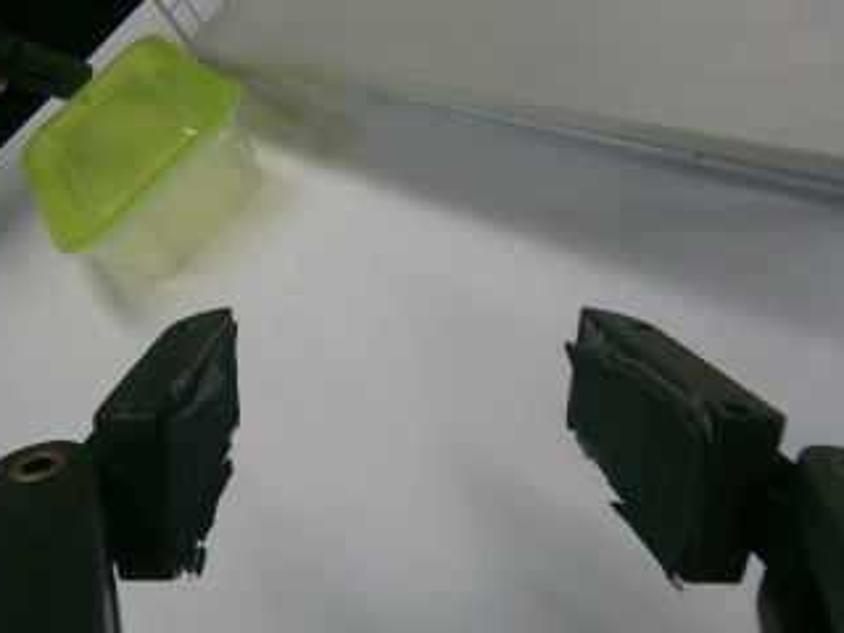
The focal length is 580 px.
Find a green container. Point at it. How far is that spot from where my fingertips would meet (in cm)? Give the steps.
Where the fingertips would meet: at (400, 349), depth: about 11.2 cm
Green container: at (141, 146), depth: about 28.2 cm
Ahead = object depth - fingertip depth = 28.2 - 11.2 = 17.0 cm
Right of the fingertips: about -11.4 cm
Down from the fingertips: about -9.0 cm
Straight-line distance = sqrt(ahead^2 + right^2 + down^2) = sqrt(17.0^2 + (-11.4)^2 + (-9.0)^2) = 22.4 cm
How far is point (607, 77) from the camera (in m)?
0.212
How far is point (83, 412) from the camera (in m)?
0.275
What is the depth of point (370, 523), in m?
0.184
